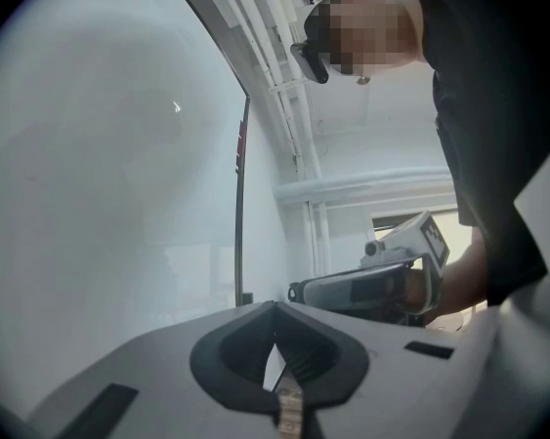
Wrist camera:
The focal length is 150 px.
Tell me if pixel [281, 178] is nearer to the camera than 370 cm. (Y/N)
Y
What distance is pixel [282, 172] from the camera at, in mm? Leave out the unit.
2145
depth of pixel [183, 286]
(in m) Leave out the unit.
0.136
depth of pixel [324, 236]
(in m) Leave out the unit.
1.727
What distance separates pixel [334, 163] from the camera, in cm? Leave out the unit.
197.6
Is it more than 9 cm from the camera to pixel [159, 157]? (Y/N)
Y
